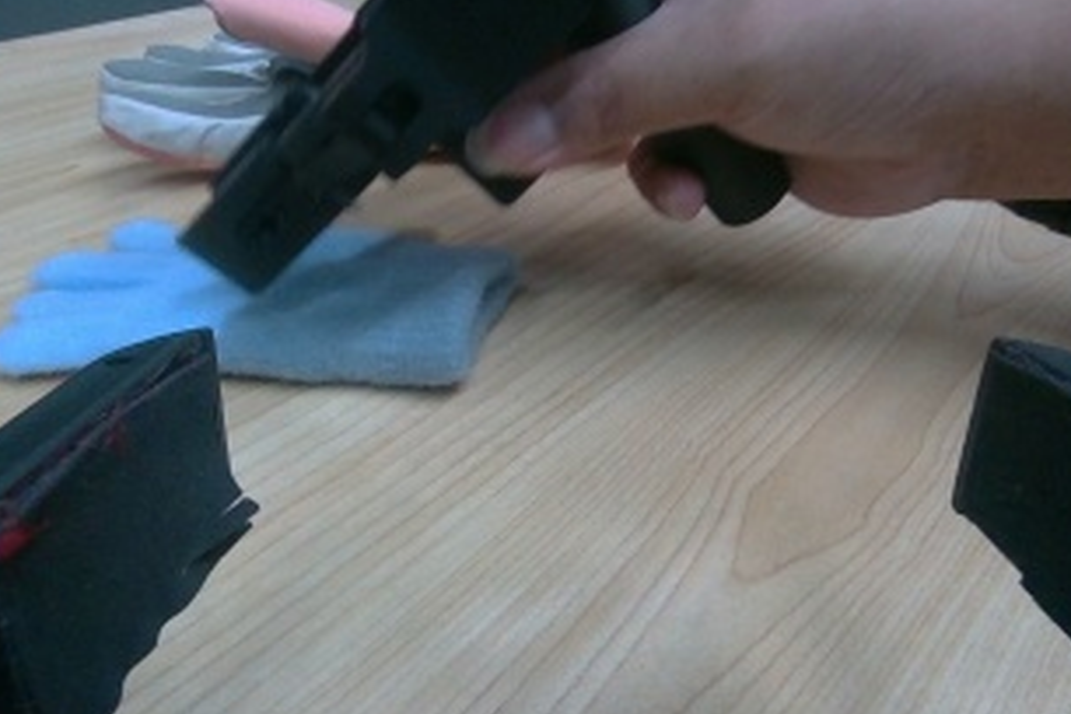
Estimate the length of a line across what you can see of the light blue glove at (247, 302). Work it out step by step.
True size ≈ 13.4 cm
Opposite edges: (23, 297), (503, 309)
Apparent size = √((503 − 23)² + (309 − 297)²) = 480 px
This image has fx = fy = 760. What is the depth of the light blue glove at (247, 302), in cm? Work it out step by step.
Distance from the camera = focal length × true size ÷ apparent size = 760 × 13.4 ÷ 480 = 21.2 cm
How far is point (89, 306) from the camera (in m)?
0.207
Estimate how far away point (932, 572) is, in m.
0.153
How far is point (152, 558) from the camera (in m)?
0.075
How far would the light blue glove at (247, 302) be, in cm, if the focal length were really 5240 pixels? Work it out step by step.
Distance from the camera = focal length × true size ÷ apparent size = 5240 × 13.4 ÷ 480 = 146.3 cm
